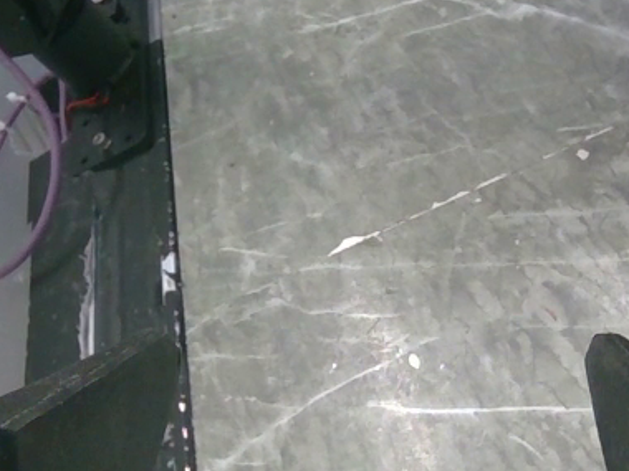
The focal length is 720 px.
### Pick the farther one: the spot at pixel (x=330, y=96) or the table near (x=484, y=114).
spot at pixel (x=330, y=96)

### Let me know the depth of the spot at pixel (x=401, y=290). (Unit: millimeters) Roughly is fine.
387

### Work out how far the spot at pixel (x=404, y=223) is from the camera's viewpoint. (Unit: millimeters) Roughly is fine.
407

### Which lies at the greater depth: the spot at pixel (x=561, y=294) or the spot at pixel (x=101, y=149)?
spot at pixel (x=101, y=149)

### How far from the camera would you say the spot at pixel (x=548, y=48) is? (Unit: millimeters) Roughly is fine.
419

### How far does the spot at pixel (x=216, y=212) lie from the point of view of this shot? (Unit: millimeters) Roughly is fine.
485

